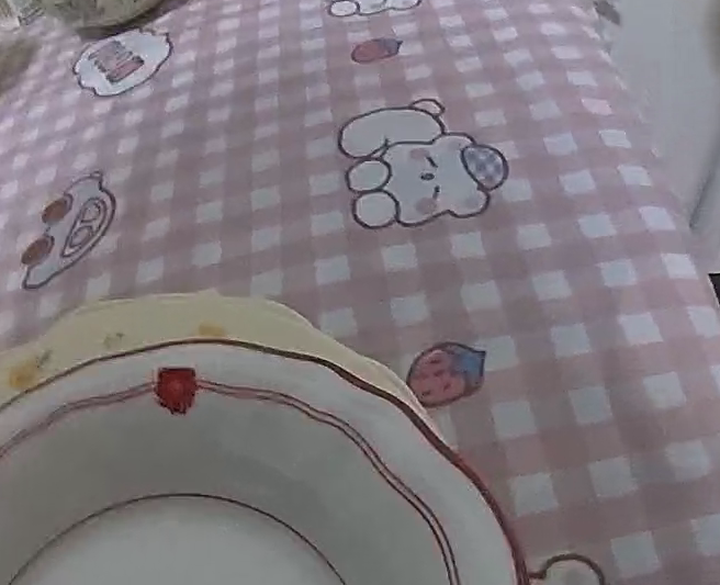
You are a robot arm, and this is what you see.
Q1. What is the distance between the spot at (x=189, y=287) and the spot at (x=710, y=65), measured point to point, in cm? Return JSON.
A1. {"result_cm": 66.2}

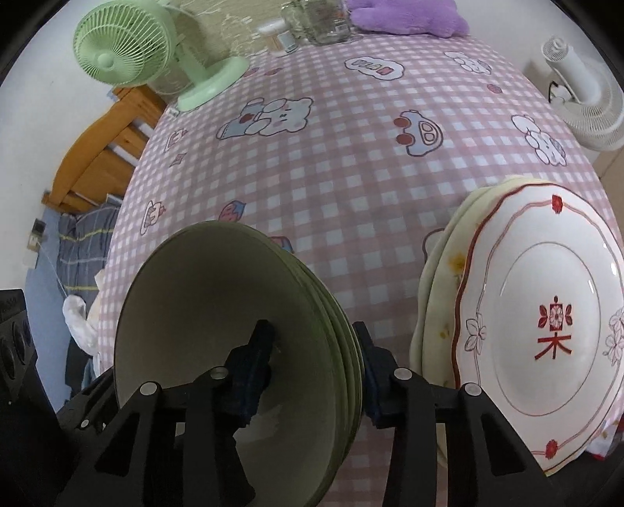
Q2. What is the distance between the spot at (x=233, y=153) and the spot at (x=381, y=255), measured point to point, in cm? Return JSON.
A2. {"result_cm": 20.8}

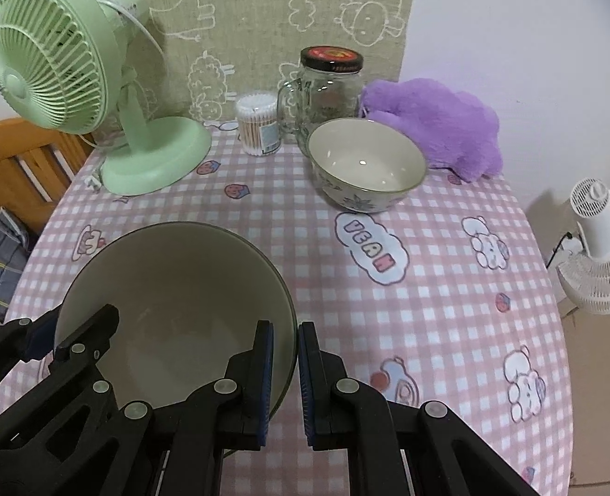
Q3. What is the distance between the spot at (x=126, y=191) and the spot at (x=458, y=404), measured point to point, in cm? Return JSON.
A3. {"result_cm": 45.1}

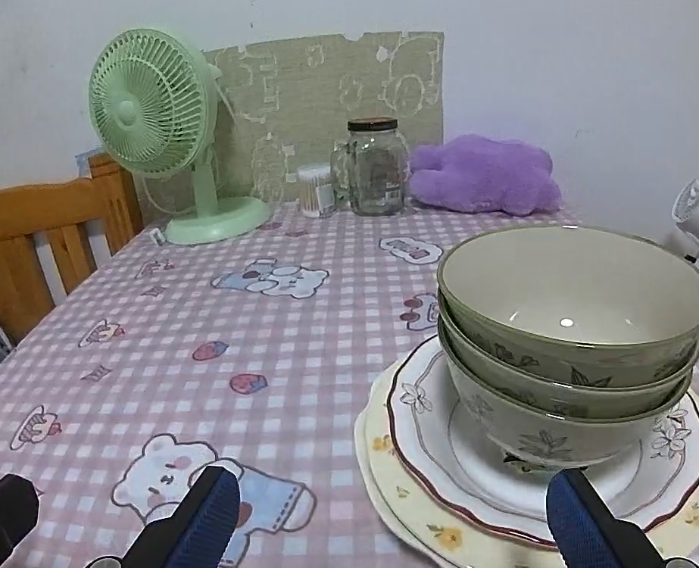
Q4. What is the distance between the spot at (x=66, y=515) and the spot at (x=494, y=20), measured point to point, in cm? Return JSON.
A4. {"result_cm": 81.4}

